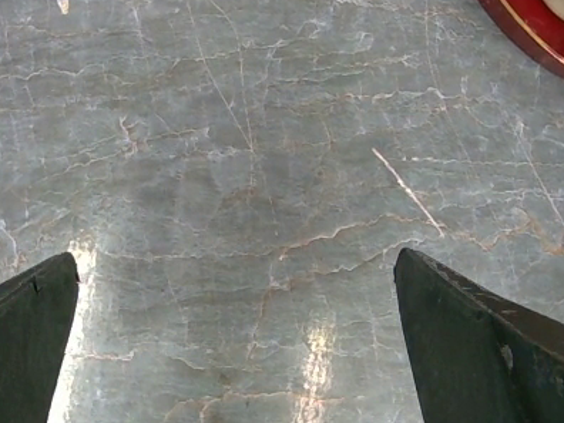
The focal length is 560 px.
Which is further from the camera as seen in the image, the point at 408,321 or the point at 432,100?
the point at 432,100

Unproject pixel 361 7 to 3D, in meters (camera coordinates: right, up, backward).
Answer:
(0.049, 0.127, -0.348)

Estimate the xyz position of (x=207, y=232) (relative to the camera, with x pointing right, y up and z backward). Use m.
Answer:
(-0.043, -0.012, -0.318)

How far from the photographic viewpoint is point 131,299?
12.04 inches

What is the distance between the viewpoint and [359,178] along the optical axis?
0.341 metres

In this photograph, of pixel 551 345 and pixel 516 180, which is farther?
pixel 516 180

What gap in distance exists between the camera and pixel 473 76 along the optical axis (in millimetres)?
363

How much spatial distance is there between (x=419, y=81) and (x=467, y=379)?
0.909 feet

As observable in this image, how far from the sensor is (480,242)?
356 mm

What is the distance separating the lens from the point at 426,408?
129mm

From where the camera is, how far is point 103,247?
0.998ft

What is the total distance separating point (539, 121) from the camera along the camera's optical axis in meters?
0.371

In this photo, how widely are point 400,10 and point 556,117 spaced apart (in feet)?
0.407

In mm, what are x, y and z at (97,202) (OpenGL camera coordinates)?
(-103, 5, -305)

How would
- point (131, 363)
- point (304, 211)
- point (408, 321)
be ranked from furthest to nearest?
point (304, 211) → point (131, 363) → point (408, 321)

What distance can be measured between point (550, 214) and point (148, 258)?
254 mm

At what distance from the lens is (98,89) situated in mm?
309

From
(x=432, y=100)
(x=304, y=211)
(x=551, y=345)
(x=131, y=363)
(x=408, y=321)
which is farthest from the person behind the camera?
(x=432, y=100)

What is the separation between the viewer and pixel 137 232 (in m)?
0.309

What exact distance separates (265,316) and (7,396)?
0.223 m

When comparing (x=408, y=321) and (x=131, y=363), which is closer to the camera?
(x=408, y=321)

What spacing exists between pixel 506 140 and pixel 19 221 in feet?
0.981

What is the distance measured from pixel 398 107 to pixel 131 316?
0.202m
